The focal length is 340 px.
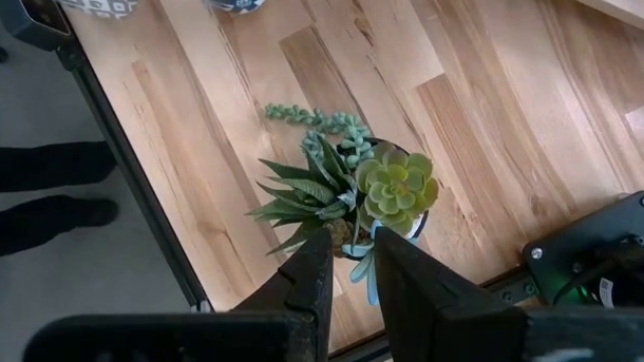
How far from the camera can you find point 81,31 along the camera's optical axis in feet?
1.15

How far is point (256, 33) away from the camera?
0.34 metres

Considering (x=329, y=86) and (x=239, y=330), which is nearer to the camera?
(x=239, y=330)

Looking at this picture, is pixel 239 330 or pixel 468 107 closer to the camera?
pixel 239 330

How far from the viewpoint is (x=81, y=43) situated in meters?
0.35

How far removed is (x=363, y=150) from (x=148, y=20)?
261mm

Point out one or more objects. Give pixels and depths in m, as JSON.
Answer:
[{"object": "potted plant", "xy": [375, 193], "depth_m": 0.257}]

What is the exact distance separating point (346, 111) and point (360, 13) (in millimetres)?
96

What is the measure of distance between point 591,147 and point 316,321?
375 millimetres

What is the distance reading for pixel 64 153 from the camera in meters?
0.99

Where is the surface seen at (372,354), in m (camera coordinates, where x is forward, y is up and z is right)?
(0.304, -0.155, 0.045)

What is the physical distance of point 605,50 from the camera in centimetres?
32.1

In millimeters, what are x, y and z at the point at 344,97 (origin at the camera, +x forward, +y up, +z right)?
(337, 82, 22)

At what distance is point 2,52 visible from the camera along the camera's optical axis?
3.782ft

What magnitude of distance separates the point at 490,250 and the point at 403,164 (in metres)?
0.15

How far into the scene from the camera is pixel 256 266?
34.7 cm

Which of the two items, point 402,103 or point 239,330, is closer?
point 239,330

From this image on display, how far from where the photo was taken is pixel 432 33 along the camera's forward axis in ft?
1.08
